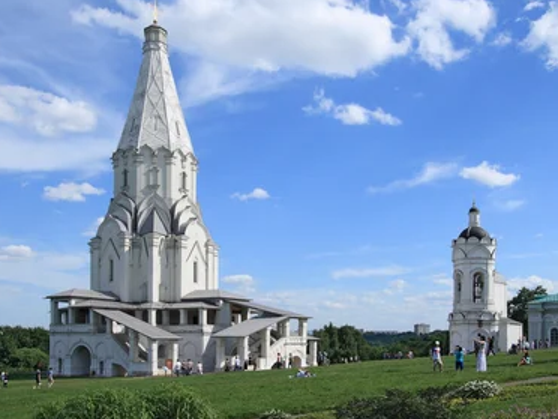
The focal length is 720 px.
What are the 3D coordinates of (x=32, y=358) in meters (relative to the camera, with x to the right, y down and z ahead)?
(-25.70, 15.51, 75.59)

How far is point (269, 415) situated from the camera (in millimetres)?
14295

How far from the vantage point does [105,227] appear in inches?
2258

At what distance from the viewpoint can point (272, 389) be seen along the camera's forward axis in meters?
22.1

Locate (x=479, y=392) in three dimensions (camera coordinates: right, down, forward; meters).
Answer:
(4.39, 4.01, 15.48)

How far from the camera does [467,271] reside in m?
52.9

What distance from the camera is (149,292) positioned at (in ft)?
180

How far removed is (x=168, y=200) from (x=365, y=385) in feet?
131

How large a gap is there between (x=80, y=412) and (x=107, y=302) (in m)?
43.4

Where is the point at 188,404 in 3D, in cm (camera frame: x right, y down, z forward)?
(-142, 305, 1122)

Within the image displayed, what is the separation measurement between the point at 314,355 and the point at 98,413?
46800 millimetres

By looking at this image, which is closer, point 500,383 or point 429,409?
point 429,409

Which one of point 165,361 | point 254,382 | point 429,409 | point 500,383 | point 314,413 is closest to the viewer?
point 429,409

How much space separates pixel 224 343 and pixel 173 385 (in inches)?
1540

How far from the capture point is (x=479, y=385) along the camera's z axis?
15672 millimetres

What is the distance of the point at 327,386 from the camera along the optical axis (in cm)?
2191

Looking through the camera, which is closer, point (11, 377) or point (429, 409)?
point (429, 409)

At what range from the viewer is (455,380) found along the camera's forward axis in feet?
63.8

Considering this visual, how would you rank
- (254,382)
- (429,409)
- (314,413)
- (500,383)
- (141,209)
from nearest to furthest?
(429,409)
(314,413)
(500,383)
(254,382)
(141,209)

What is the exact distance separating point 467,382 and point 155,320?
39.4 meters

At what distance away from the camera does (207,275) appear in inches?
2318

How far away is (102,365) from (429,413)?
43.2m

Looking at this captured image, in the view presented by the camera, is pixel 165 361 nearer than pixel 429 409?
No
